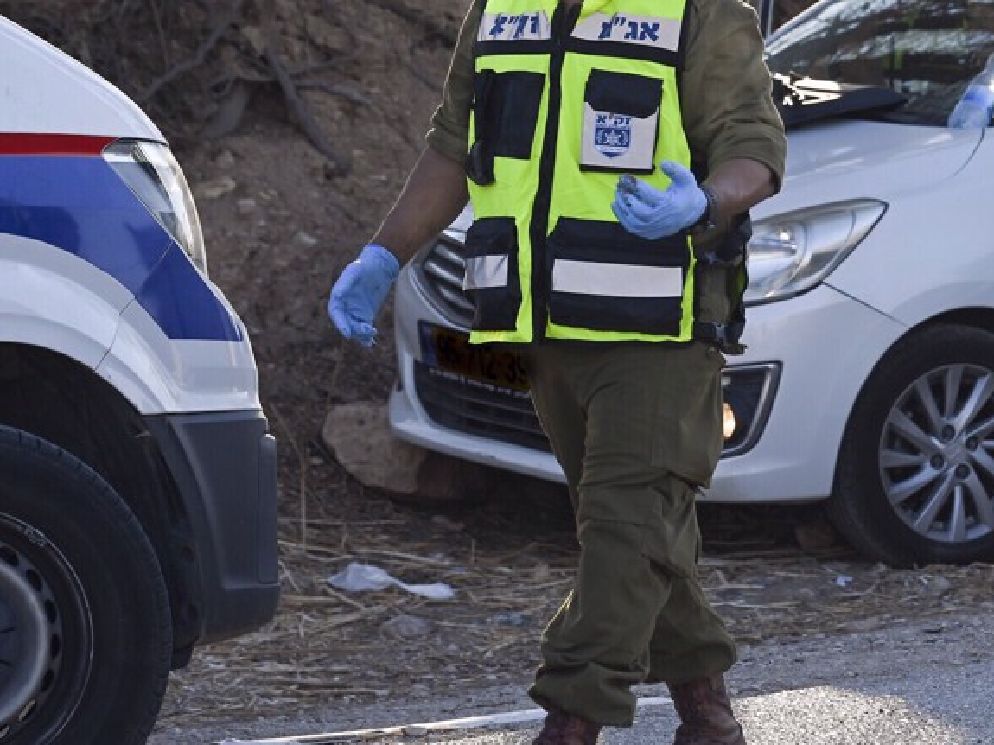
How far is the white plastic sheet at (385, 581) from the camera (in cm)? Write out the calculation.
Edge pixels: (327, 578), (456, 590)
Real size ≈ 35.7 cm
Size in the image = √((456 − 327)² + (590 − 578)²) = 130 px
Focal length ≈ 4890 px
Depth = focal length × real size / size in the image = 4890 × 35.7 / 130 = 1342.9 cm
